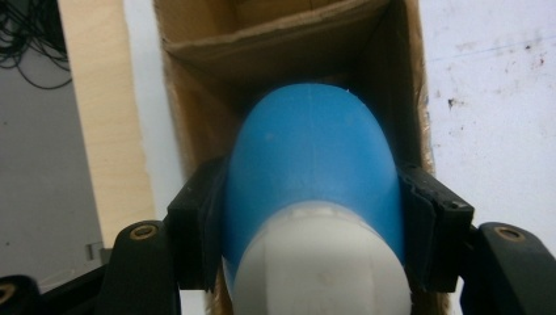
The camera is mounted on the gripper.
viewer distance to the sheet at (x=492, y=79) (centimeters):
24.9
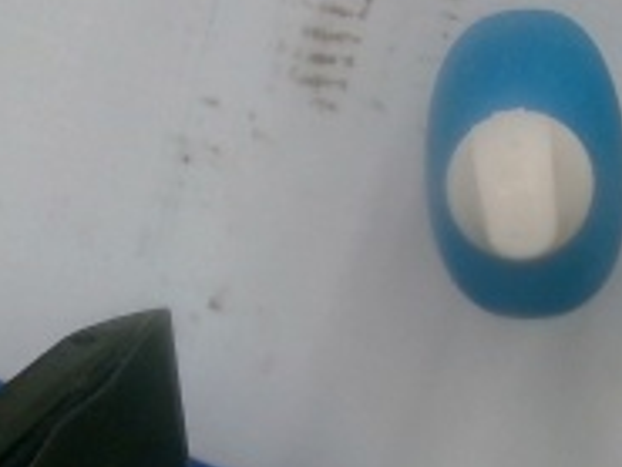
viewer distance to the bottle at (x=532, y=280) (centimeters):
16.7
